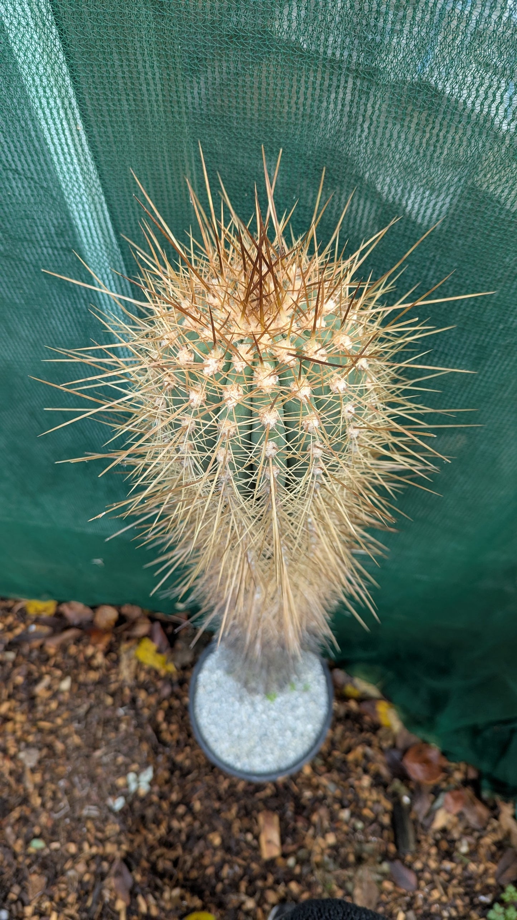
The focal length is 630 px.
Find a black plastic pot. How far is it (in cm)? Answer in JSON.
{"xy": [240, 772], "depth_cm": 81.9}
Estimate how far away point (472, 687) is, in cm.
87.3
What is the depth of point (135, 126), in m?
0.591
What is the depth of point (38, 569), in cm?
96.1
